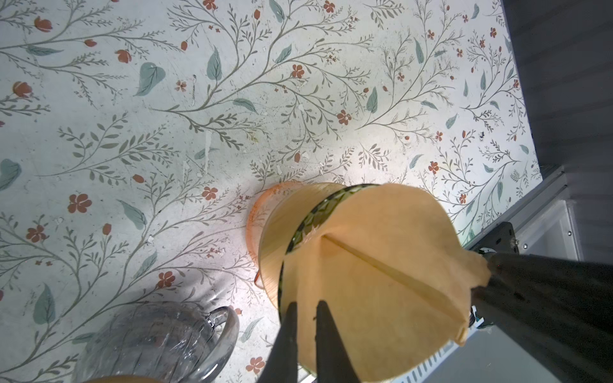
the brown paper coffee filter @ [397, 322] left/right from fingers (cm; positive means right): 5.1
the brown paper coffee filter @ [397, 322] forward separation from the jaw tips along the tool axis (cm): 1.4
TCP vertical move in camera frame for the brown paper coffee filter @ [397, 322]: down
